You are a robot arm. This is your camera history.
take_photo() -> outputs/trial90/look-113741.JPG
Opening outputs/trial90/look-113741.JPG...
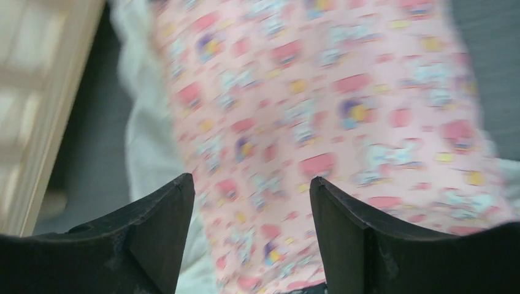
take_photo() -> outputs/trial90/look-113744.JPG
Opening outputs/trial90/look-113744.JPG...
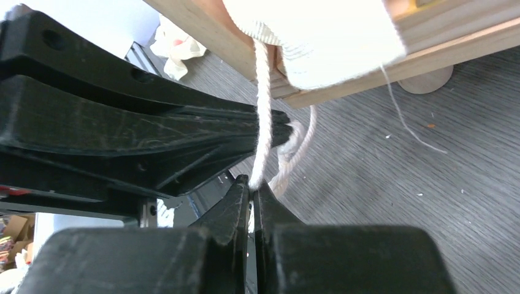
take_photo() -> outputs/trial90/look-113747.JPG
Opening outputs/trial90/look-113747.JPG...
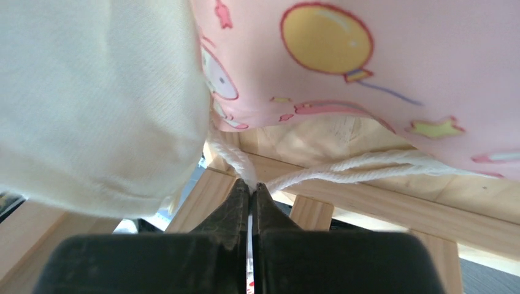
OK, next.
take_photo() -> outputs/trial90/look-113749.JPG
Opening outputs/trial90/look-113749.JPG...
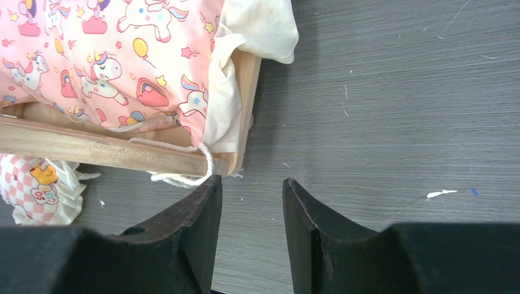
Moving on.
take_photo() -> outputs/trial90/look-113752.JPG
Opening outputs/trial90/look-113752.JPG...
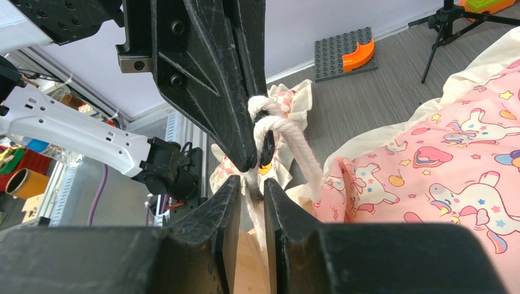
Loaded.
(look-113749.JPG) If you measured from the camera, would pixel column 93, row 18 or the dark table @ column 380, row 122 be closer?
Pixel column 93, row 18, by the look of it.

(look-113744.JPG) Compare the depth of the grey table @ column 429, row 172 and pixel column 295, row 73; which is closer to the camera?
That's pixel column 295, row 73.

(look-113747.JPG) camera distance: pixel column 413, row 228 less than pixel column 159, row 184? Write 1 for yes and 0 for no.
0

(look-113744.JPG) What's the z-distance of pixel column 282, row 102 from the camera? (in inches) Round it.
11 inches.

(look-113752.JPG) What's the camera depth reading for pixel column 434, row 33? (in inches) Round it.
Roughly 20 inches from the viewpoint.

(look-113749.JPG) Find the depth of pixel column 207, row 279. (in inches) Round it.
4 inches from the camera.

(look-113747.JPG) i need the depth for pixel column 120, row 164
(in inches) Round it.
The camera is 3 inches from pixel column 120, row 164.

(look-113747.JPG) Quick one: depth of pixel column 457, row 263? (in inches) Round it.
Around 6 inches.

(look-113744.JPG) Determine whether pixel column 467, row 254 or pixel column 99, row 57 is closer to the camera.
It's pixel column 99, row 57.

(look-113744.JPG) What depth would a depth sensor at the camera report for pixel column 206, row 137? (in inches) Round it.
About 5 inches.

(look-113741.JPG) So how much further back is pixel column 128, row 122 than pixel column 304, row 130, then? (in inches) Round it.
Around 6 inches deeper.

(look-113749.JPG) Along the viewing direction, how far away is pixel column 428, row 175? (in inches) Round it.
I'd estimate 11 inches.

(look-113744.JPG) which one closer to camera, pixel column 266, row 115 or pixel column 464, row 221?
Pixel column 266, row 115 is closest.

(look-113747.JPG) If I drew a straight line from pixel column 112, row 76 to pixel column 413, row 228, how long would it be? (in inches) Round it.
Just about 7 inches.

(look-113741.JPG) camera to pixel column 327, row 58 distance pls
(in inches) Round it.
Depth: 10 inches.

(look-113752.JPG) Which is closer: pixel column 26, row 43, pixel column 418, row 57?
The closer one is pixel column 26, row 43.

